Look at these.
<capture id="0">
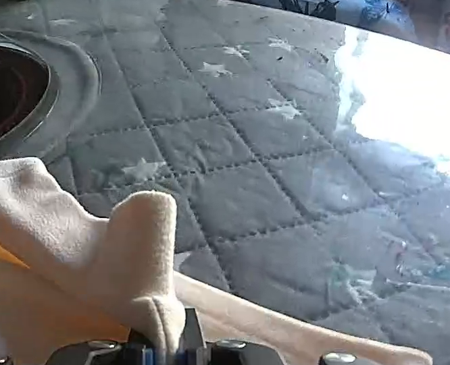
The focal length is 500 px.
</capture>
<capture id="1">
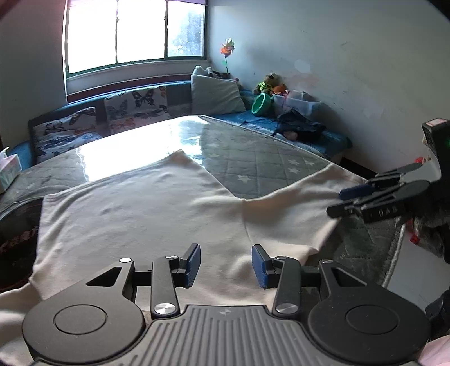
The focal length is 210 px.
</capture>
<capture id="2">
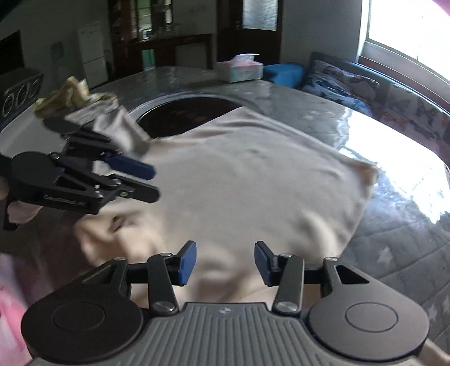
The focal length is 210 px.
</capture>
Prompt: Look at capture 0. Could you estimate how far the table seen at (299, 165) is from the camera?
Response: 29.2 cm

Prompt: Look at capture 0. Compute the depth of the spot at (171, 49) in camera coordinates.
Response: 41.6 cm

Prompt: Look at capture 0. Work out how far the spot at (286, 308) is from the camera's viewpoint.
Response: 20.6 cm

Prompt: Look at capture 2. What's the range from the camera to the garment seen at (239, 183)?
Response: 24.6 cm

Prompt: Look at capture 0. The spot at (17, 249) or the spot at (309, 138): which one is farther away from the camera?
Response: The spot at (309, 138)

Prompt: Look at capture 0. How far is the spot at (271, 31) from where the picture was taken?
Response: 47.2 cm

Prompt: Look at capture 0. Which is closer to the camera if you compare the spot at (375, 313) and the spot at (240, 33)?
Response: The spot at (375, 313)

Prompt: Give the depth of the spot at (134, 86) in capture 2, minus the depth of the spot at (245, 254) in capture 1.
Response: 38.6 cm

